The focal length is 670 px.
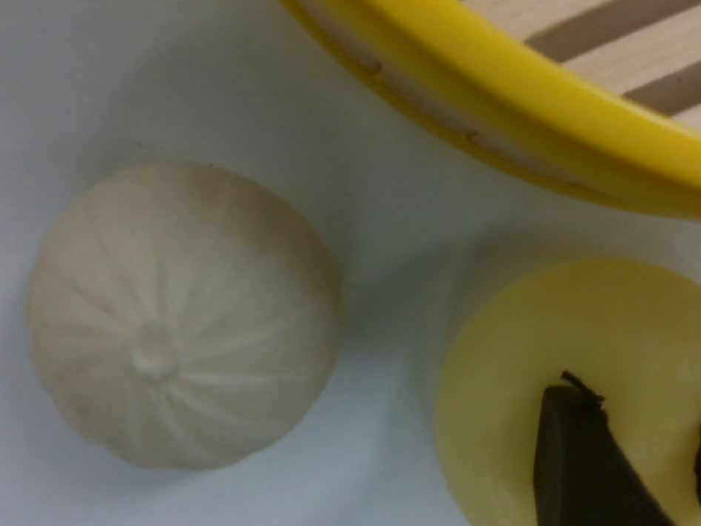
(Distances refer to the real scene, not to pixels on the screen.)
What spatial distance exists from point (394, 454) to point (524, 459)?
0.030 m

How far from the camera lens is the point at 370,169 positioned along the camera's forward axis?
0.425ft

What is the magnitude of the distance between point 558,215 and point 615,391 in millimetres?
37

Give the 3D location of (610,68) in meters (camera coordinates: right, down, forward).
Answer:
(0.038, -0.029, 0.098)

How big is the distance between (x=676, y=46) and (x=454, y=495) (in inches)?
3.42

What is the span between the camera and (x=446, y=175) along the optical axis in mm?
129

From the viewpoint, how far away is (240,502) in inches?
5.53

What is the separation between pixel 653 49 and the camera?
0.097 meters

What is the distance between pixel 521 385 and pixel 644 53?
0.057 m

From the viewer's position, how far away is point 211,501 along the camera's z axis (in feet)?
0.461

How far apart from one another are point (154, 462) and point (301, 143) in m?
0.062

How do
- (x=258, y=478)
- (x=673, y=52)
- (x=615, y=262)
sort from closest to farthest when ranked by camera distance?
(x=673, y=52) < (x=615, y=262) < (x=258, y=478)

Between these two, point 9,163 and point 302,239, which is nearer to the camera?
point 302,239

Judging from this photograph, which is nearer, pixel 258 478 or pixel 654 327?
pixel 654 327

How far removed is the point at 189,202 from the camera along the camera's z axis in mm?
102

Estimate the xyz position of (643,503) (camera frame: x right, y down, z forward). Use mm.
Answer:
(37, 30, 83)

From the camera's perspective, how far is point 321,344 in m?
0.108

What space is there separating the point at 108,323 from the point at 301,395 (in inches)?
1.22

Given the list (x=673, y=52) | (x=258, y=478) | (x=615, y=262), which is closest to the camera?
(x=673, y=52)

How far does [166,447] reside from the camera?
0.334 feet

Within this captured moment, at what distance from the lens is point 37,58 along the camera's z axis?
12.9 centimetres

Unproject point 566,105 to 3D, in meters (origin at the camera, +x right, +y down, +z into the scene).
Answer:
(0.021, -0.016, 0.065)
